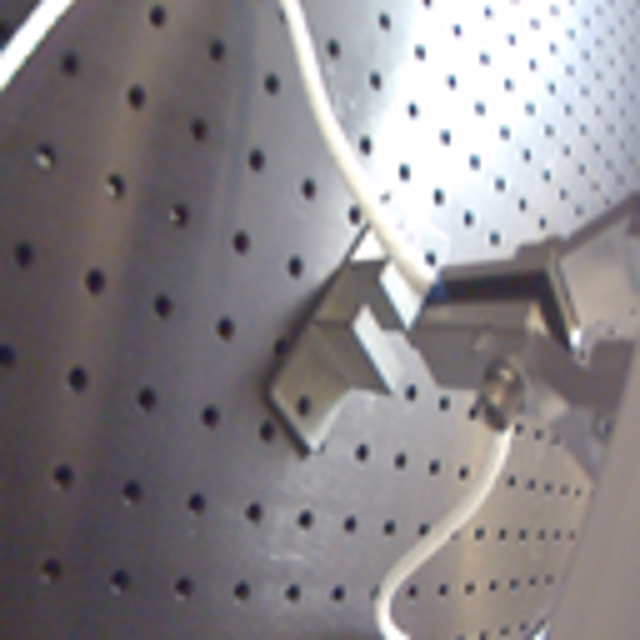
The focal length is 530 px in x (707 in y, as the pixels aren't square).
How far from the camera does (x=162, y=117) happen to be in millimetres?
171

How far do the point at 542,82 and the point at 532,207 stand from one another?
69mm

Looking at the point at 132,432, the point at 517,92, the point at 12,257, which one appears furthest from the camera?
the point at 517,92

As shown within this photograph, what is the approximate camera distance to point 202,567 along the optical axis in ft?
0.606

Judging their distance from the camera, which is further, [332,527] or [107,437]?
[332,527]

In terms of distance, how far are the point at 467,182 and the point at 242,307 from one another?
13.9 cm

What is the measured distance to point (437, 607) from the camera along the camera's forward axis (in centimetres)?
26.4

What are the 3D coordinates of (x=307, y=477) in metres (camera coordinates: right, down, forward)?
(-0.007, 0.047, 0.212)

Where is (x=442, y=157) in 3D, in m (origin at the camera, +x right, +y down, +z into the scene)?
(0.059, -0.063, 0.255)

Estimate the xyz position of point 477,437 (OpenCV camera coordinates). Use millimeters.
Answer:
(84, 47, 278)

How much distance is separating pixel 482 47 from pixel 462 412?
0.155 m

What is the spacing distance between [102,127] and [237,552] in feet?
0.415

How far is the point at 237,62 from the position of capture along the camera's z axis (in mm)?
187

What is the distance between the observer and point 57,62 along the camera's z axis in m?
0.148

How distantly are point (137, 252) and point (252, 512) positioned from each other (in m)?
0.091

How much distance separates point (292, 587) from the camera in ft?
0.700

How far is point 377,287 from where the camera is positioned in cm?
19.8

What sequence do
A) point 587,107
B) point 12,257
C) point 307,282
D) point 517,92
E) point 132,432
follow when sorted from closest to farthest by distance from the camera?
point 12,257 < point 132,432 < point 307,282 < point 517,92 < point 587,107

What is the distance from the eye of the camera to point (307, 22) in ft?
0.674

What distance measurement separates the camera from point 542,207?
1.028 feet

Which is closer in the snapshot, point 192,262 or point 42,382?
point 42,382

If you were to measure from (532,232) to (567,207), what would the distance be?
0.052 meters

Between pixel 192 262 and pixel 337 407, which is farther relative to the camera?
pixel 337 407
